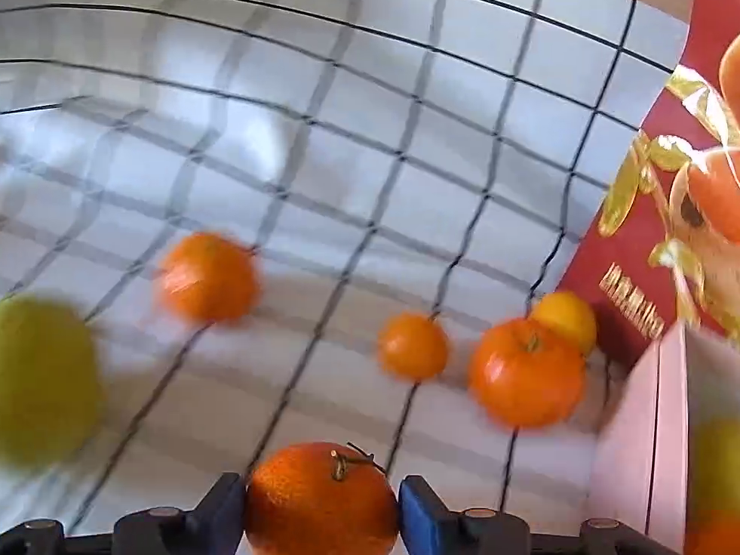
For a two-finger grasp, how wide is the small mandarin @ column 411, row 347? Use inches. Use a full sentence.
A grasp on the small mandarin @ column 411, row 347 requires a jaw opening of about 1.2 inches.
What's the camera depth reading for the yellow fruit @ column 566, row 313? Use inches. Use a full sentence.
The estimated depth of the yellow fruit @ column 566, row 313 from the camera is 9.4 inches.
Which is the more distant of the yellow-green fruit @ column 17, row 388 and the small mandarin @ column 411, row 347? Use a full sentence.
For the yellow-green fruit @ column 17, row 388 versus the small mandarin @ column 411, row 347, the deeper object is the small mandarin.
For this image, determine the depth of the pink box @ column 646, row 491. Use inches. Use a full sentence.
Seen from the camera, the pink box @ column 646, row 491 lies at a depth of 6.3 inches.
